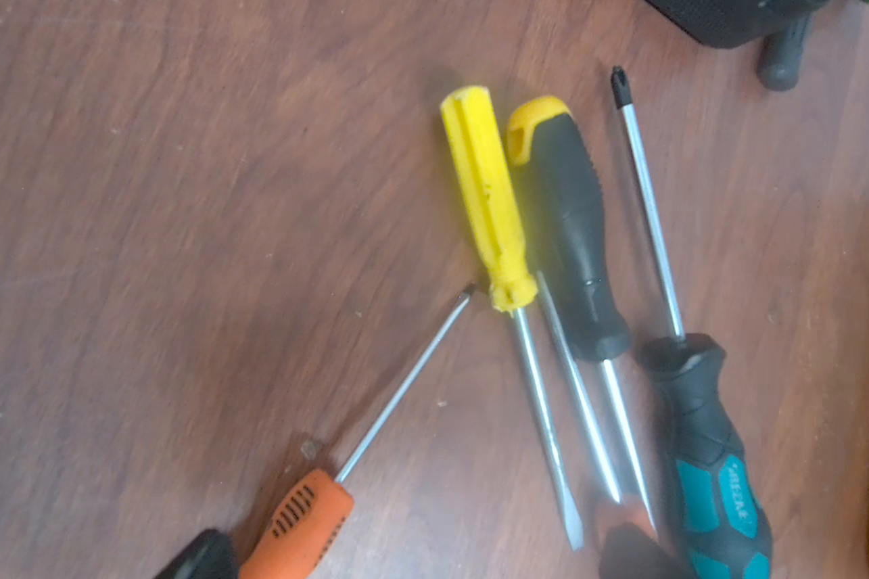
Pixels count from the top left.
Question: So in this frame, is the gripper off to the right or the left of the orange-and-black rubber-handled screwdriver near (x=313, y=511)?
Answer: right

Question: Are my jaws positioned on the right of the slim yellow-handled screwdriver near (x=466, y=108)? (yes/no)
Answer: no

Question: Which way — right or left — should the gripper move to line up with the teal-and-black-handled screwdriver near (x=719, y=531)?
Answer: right

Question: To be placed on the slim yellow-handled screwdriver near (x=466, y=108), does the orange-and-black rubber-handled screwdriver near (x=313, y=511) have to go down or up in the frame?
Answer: up

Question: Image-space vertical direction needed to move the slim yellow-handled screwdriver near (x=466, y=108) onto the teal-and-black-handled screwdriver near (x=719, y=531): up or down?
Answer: down

